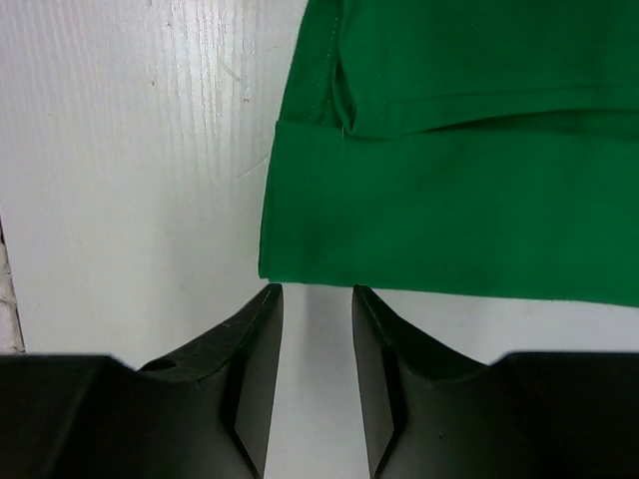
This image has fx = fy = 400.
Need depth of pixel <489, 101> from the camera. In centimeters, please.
About 17.1 cm
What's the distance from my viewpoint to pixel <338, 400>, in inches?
About 8.6 in
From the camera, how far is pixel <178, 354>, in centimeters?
About 8.2 cm
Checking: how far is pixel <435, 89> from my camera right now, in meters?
About 0.169 m
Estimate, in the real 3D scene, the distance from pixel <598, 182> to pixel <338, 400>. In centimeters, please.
About 17.1 cm
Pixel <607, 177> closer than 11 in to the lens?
Yes
